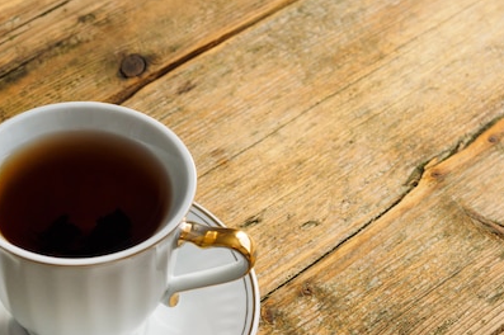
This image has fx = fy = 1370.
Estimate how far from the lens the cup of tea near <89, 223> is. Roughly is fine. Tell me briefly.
The distance from the camera to the cup of tea near <89, 223> is 53 centimeters.
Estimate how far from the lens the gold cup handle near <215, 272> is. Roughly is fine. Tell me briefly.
The gold cup handle near <215, 272> lies at roughly 53 centimeters from the camera.
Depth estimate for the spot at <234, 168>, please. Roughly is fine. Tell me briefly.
The spot at <234, 168> has a depth from the camera of 64 centimeters.
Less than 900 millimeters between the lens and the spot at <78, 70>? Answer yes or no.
yes
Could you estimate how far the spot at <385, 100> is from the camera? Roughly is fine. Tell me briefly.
The camera is separated from the spot at <385, 100> by 67 centimeters.
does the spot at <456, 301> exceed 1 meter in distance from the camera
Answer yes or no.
no
